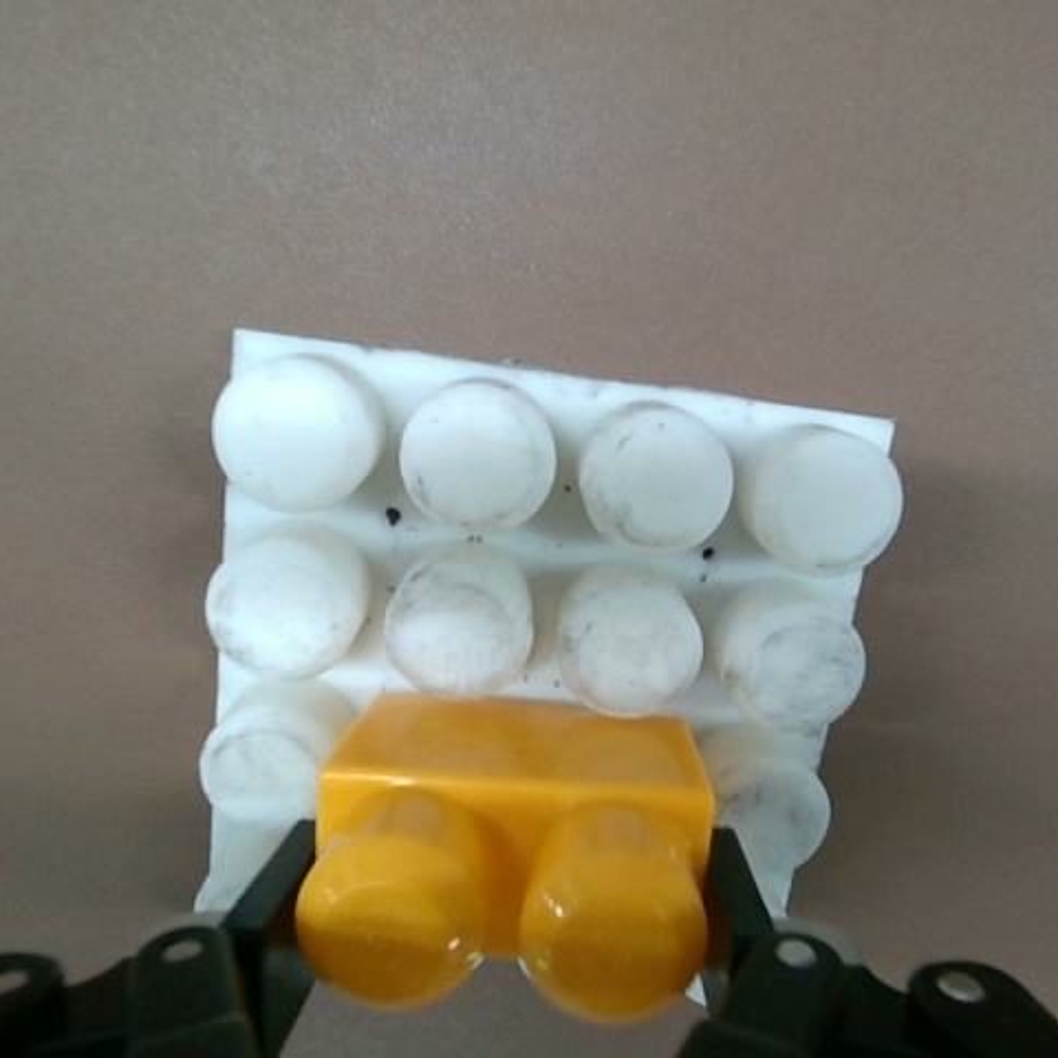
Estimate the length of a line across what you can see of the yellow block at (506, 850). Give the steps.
True size ≈ 4.7 cm
Opposite edges: (499, 955), (517, 702)
Size in pixels = √((517 - 499)² + (955 - 702)²) = 254 px
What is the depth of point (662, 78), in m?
0.16
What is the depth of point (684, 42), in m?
0.16
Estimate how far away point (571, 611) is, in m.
0.17
